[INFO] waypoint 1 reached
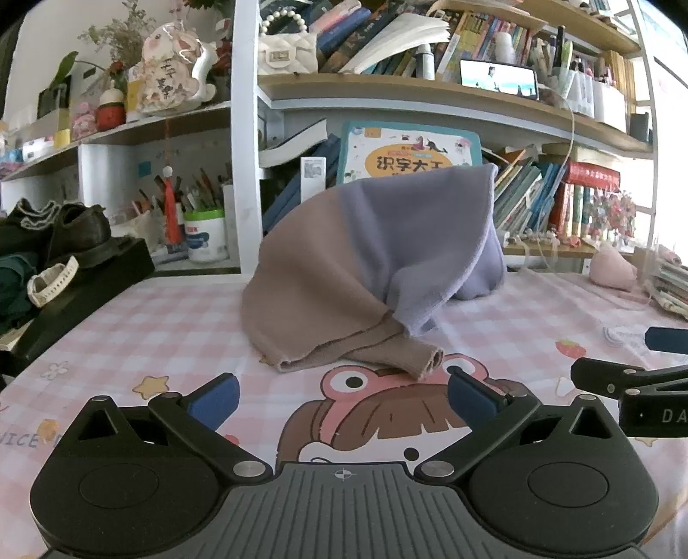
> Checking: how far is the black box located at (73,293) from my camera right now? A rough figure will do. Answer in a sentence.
The range from the camera to the black box located at (73,293) is 32 cm.
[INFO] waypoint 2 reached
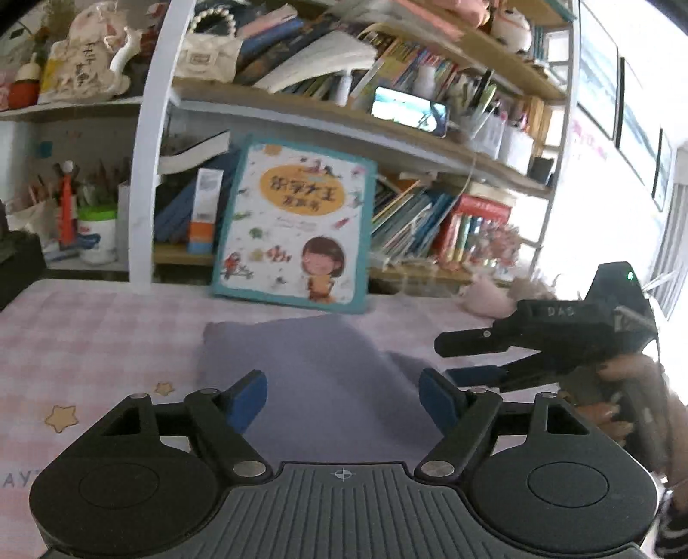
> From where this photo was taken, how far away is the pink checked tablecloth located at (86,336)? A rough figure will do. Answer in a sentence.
The distance between the camera and the pink checked tablecloth located at (86,336) comes out to 28 cm.
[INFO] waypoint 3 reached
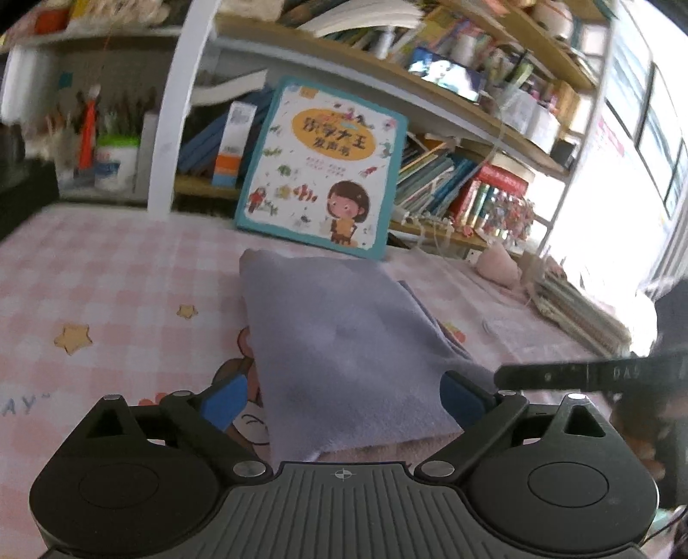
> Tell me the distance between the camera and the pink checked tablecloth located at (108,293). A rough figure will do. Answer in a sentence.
Seen from the camera, the pink checked tablecloth located at (108,293) lies at a depth of 24 cm.
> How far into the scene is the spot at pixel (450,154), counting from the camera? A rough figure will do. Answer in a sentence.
In camera coordinates, the spot at pixel (450,154) has a depth of 69 cm.
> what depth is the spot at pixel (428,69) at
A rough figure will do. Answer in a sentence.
Along the camera's viewing axis, the spot at pixel (428,69) is 47 cm out.
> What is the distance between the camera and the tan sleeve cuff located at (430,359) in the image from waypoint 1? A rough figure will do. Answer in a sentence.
From where the picture was taken, the tan sleeve cuff located at (430,359) in the image from waypoint 1 is about 23 cm away.
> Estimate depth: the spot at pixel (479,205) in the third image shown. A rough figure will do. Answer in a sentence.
The estimated depth of the spot at pixel (479,205) in the third image shown from the camera is 72 cm.
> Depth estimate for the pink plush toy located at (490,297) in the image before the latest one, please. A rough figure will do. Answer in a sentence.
The z-distance from the camera to the pink plush toy located at (490,297) in the image before the latest one is 60 cm.
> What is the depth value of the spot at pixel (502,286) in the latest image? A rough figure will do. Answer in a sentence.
In camera coordinates, the spot at pixel (502,286) in the latest image has a depth of 63 cm.
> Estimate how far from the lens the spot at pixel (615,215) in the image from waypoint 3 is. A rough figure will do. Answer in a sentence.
Relative to the camera, the spot at pixel (615,215) in the image from waypoint 3 sits at a depth of 118 cm.
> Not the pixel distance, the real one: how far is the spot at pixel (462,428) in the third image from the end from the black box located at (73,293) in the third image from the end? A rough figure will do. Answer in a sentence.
From the spot at pixel (462,428) in the third image from the end to the black box located at (73,293) in the third image from the end it is 48 cm.
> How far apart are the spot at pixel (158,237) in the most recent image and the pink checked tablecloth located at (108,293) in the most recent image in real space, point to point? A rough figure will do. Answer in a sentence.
The distance separating the spot at pixel (158,237) in the most recent image and the pink checked tablecloth located at (108,293) in the most recent image is roughly 14 cm.
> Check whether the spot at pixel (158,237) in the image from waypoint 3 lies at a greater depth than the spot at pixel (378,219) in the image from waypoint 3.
No.
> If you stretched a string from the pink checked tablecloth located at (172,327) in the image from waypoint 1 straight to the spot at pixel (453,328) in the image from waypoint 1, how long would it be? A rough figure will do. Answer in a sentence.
In the real scene, the pink checked tablecloth located at (172,327) in the image from waypoint 1 and the spot at pixel (453,328) in the image from waypoint 1 are separated by 31 cm, point to point.
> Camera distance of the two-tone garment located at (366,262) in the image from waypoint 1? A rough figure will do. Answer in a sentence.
The camera is separated from the two-tone garment located at (366,262) in the image from waypoint 1 by 35 cm.
